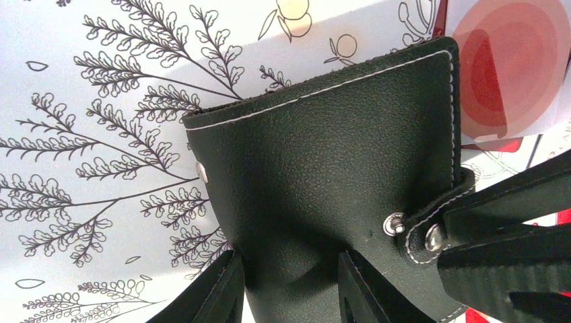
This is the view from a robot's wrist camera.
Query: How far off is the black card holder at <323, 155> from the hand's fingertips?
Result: approximately 40 mm
